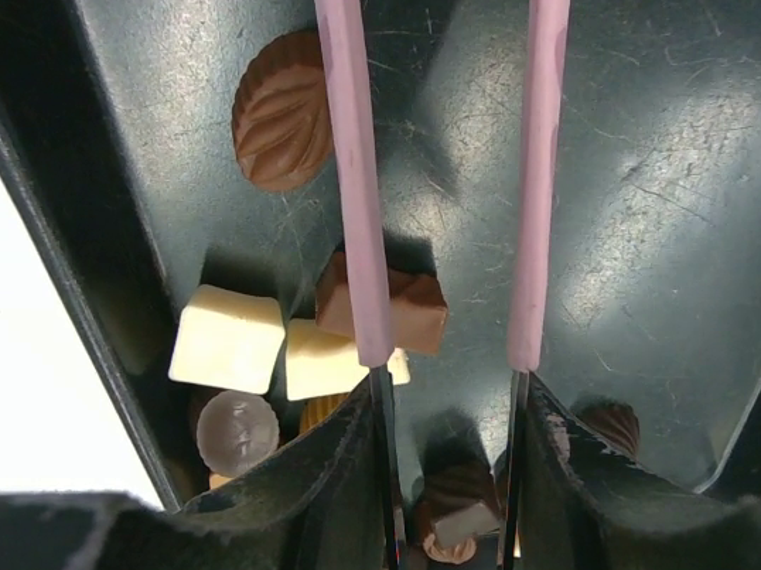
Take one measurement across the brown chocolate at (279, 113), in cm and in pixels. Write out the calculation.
Actual span ~ 3.2 cm
Endpoints: (270, 42), (289, 189)
Span in the image = sqrt((289 - 270)**2 + (189 - 42)**2) = 148 px
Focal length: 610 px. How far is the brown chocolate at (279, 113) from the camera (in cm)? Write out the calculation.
Distance from the camera = focal length * actual span / span in the image = 610 * 3.2 / 148 = 13.2 cm
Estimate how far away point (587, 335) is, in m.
0.214
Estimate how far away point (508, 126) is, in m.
0.160
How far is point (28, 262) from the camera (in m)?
0.160
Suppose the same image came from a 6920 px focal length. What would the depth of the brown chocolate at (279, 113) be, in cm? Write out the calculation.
Distance from the camera = focal length * actual span / span in the image = 6920 * 3.2 / 148 = 149.6 cm
